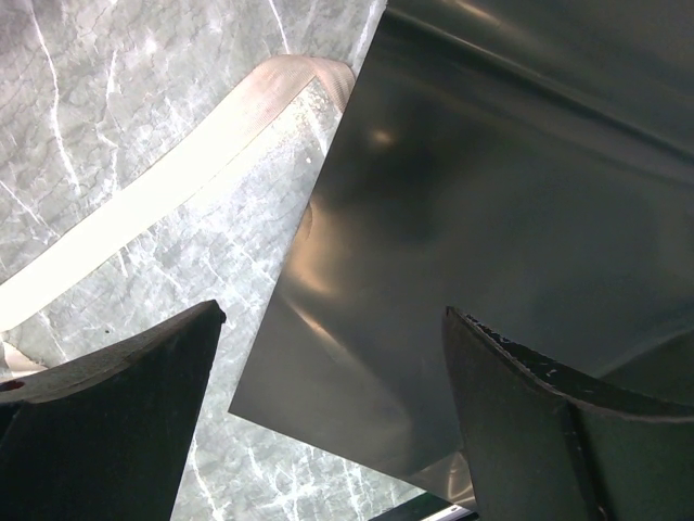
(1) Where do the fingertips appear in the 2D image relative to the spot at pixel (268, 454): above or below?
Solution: The fingertips appear above the spot at pixel (268, 454) in the 2D image.
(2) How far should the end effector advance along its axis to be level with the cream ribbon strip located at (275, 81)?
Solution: Looks like 14 centimeters.
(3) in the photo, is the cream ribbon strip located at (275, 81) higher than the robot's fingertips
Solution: Yes.
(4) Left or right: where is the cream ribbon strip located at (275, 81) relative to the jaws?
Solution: I'm going with left.
